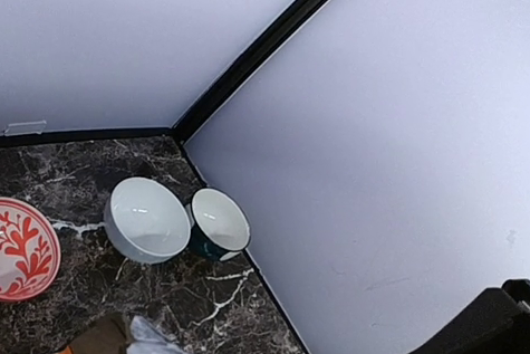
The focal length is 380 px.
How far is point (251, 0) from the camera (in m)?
0.53
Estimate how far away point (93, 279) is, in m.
0.45
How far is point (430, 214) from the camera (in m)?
0.54
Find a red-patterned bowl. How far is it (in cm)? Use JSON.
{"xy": [6, 244], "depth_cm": 37.7}
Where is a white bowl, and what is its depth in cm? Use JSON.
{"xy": [146, 223], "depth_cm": 51.6}
